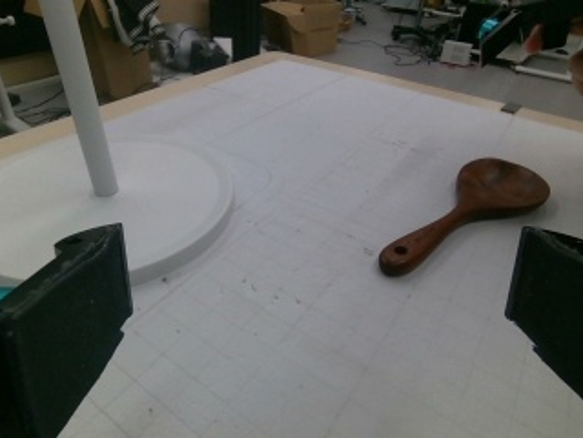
In camera coordinates, the spot at x=252, y=61 has a depth of 0.678 meters.
A straight line from the spot at x=104, y=83 to the spoon at x=465, y=205 would be 2.073 meters long.
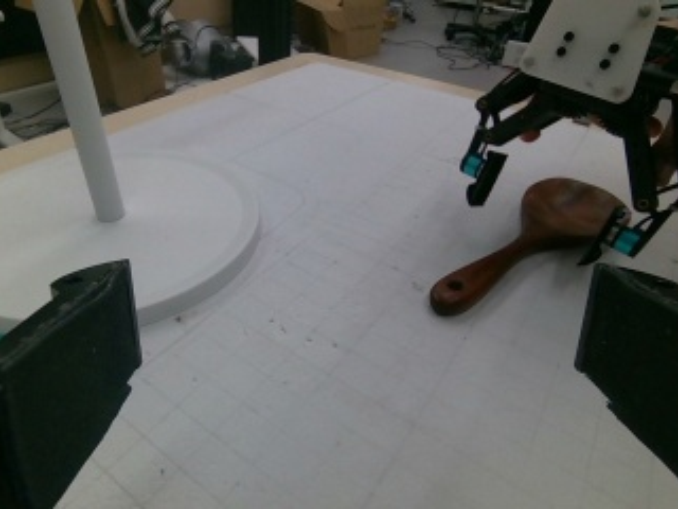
In camera coordinates, the spot at x=276, y=88 has a depth of 0.583 meters.
A straight line from the spot at x=276, y=88 to the spoon at x=501, y=268 would be 0.402 meters long.
